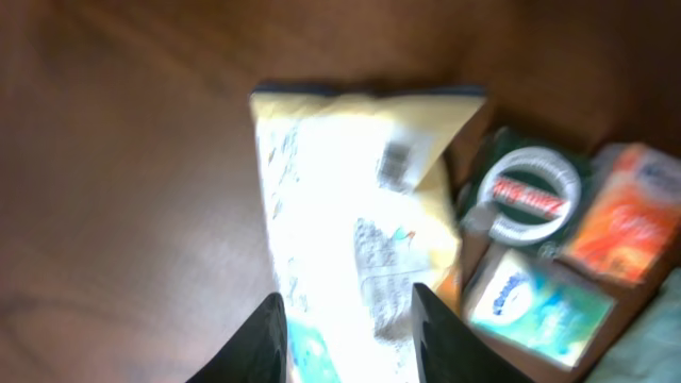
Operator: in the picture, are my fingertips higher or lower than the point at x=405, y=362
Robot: Higher.
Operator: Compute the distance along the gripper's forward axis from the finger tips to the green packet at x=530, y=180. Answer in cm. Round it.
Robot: 12 centimetres.
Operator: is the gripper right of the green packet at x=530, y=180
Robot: No.
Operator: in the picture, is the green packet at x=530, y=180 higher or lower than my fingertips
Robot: Higher.
